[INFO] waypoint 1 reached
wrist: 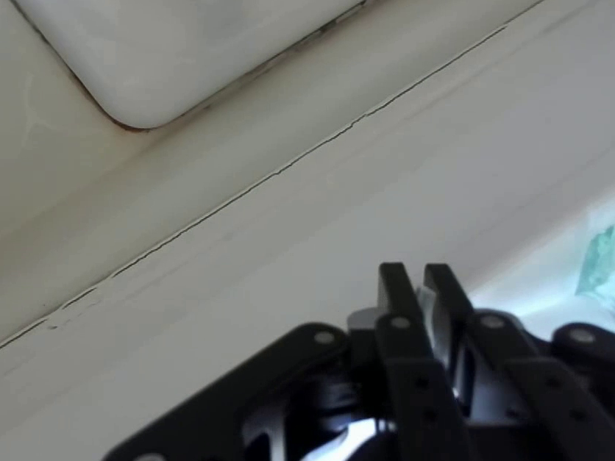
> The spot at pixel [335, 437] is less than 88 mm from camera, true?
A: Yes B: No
B
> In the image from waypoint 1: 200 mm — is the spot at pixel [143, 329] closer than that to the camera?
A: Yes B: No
B
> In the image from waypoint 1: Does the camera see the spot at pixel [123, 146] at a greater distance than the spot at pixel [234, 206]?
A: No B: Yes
B
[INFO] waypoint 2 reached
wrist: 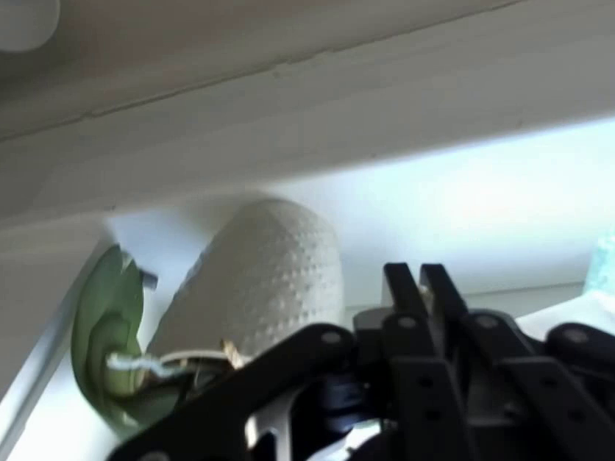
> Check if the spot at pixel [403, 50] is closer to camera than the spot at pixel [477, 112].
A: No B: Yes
A
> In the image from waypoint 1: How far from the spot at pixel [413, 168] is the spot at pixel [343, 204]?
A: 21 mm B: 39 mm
B
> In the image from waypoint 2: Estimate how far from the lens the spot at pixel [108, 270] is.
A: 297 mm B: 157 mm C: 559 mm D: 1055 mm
A
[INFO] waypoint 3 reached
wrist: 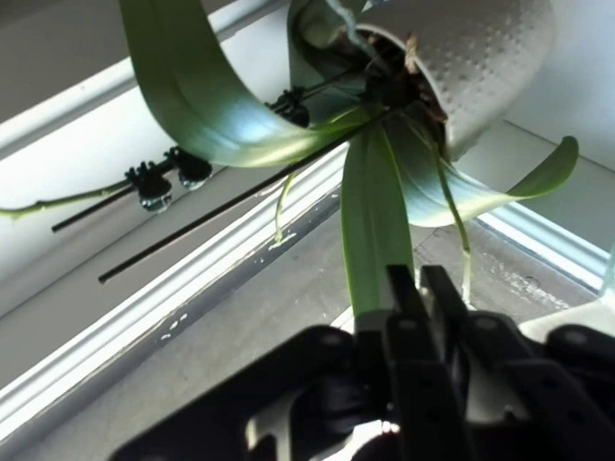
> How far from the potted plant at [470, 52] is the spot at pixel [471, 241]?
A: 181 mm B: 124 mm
B
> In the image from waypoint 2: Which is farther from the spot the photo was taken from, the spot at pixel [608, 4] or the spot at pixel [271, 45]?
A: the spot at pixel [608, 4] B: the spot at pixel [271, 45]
B
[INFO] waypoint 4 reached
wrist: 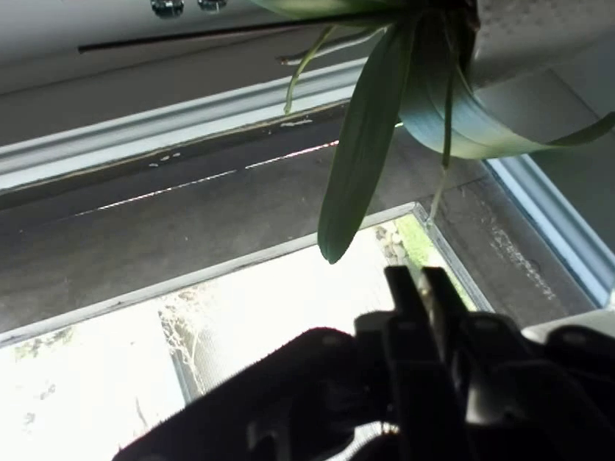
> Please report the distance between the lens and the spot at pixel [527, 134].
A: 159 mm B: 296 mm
B
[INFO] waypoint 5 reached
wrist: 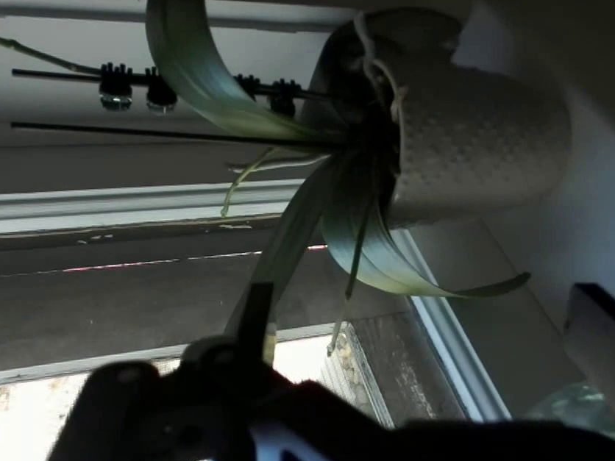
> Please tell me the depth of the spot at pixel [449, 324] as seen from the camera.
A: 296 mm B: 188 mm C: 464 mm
A
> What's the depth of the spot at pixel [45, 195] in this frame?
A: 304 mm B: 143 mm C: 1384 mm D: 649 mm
A
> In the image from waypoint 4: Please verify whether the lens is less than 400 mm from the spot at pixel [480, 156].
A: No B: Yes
B
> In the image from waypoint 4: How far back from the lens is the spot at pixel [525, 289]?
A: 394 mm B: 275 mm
B
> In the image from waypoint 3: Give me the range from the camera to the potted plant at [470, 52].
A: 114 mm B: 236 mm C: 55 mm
B
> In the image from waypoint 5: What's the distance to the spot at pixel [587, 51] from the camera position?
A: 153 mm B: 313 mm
B
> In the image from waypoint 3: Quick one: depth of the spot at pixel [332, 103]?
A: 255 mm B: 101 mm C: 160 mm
A
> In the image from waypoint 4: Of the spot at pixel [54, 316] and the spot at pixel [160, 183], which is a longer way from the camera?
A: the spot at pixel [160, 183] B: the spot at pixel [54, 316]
A
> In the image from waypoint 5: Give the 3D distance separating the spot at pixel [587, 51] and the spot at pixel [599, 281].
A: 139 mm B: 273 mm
A
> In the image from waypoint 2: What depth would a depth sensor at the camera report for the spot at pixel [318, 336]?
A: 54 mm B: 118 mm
B
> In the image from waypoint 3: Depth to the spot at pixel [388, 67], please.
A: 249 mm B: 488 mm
A
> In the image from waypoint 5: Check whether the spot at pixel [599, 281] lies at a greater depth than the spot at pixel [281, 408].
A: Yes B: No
A
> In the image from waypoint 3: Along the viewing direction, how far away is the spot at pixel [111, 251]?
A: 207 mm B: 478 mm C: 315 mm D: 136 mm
C
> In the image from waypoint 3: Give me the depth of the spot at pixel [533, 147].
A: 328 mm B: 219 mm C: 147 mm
A
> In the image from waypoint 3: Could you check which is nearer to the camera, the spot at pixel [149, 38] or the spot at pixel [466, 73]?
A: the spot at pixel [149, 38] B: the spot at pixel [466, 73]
A
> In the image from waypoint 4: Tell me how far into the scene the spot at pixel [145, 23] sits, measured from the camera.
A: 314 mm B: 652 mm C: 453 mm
A
